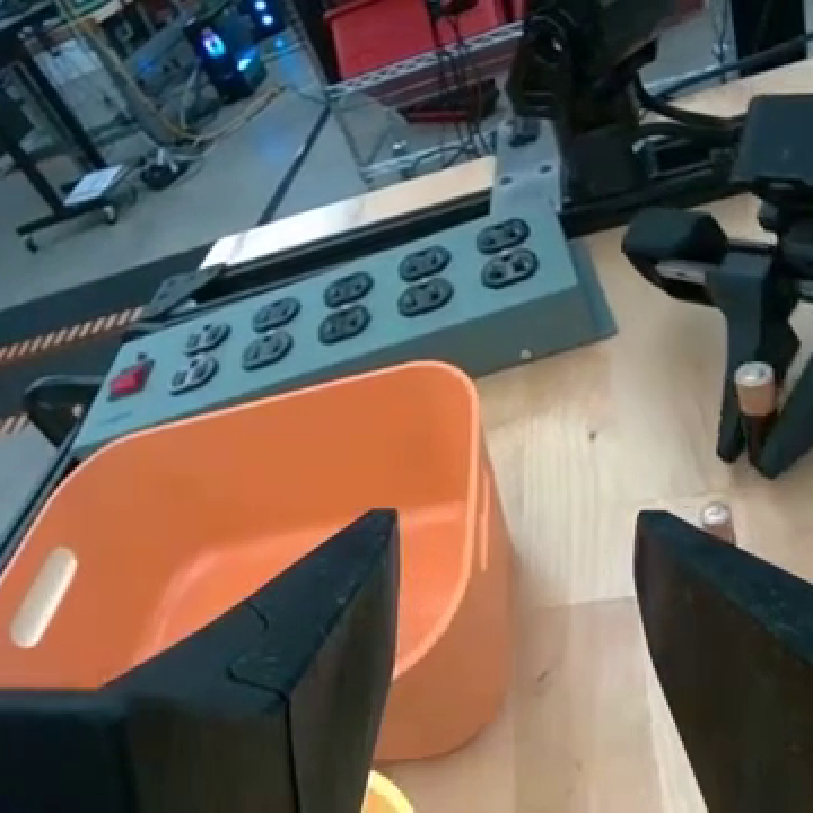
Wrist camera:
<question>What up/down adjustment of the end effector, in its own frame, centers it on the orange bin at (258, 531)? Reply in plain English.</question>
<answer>It's 125 mm down in the gripper's frame.</answer>
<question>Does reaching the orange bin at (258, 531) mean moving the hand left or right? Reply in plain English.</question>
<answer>Left, that's it.</answer>
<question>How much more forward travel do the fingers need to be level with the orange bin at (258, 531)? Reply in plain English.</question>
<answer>Roughly 227 mm.</answer>
